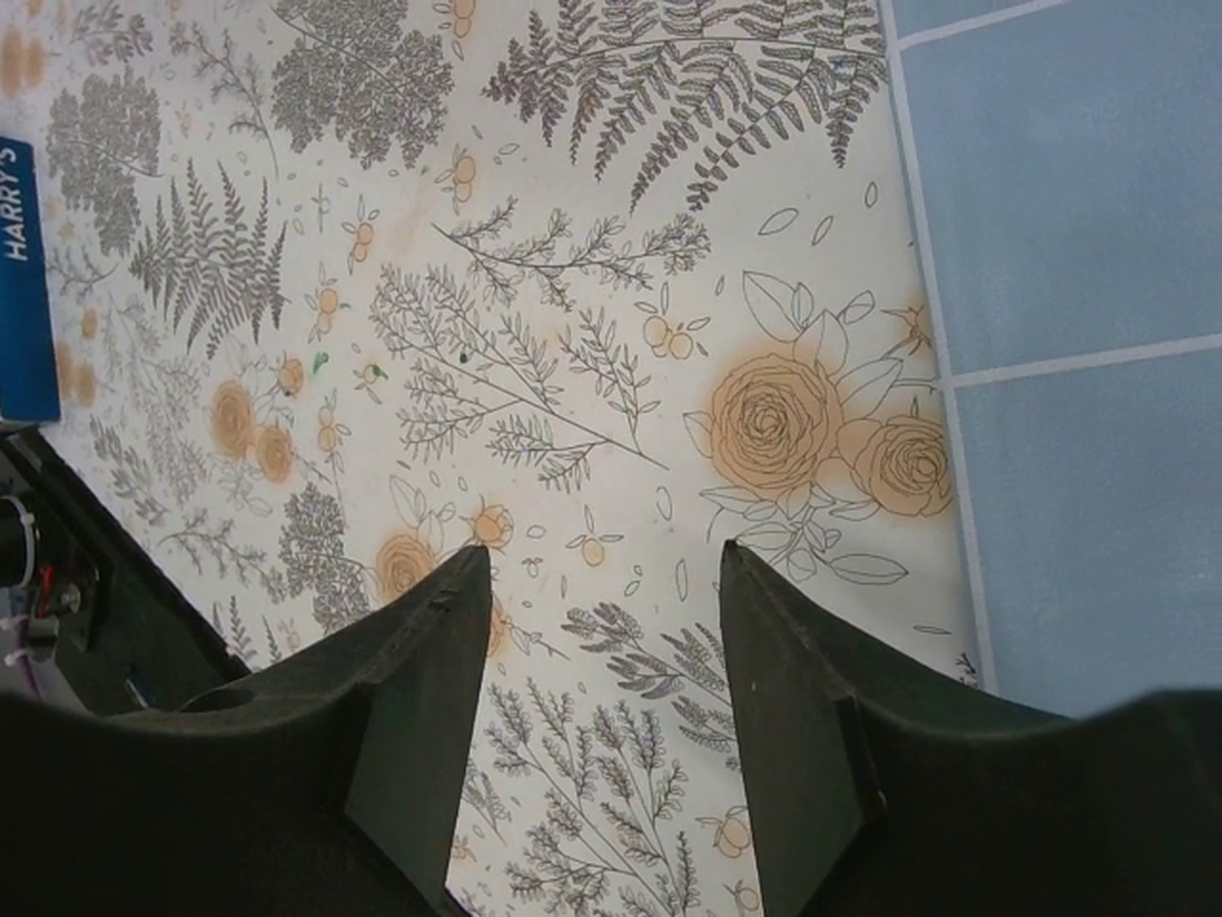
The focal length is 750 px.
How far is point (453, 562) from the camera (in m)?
0.13
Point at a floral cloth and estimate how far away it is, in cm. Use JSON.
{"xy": [545, 281], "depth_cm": 26.1}
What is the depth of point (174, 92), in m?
0.39
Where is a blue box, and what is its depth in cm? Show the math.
Location: (27, 348)
Opposite edges: (30, 148), (30, 423)
Apparent size = 423 - 148 = 275 px
Real size ≈ 18.6 cm
Distance = focal length * real size / apparent size = 750 * 18.6 / 275 = 50.7 cm
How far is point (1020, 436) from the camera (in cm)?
16.9
